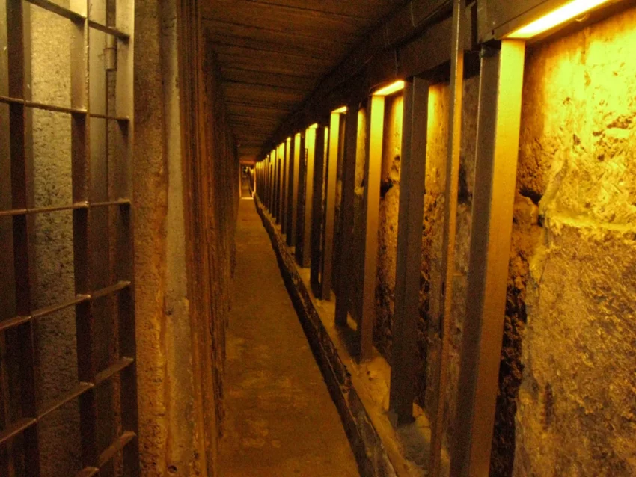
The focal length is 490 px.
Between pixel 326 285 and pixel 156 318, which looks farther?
pixel 326 285

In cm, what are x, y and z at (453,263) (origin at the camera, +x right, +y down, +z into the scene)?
(59, 11, 215)

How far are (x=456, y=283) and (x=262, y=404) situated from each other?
2502 mm

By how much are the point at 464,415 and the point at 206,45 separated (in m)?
2.95

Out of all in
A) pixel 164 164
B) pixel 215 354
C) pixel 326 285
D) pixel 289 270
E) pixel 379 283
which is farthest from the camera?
pixel 289 270

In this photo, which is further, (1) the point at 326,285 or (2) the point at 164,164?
(1) the point at 326,285

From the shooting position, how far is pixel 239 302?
730 centimetres

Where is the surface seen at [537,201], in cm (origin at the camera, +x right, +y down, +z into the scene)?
(89, -15, 199)

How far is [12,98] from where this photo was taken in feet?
4.80

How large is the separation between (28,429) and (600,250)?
75.5 inches

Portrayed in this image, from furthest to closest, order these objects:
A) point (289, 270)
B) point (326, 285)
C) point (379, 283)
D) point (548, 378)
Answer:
point (289, 270) → point (326, 285) → point (379, 283) → point (548, 378)

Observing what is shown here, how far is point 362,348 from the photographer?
3953 mm

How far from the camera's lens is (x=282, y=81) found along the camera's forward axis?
5.14 metres

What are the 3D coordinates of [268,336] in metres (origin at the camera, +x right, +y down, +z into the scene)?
(-0.60, 1.21, 6.03)

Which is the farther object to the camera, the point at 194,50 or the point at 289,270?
the point at 289,270

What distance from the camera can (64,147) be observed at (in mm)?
2021

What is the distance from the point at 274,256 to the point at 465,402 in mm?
8720

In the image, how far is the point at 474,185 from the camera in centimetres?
204

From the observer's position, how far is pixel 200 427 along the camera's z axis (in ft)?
7.98

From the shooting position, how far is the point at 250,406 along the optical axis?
4.27 m

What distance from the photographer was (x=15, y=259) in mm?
1544

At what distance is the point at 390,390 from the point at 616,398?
179cm

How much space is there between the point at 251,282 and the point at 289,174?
2.51 m
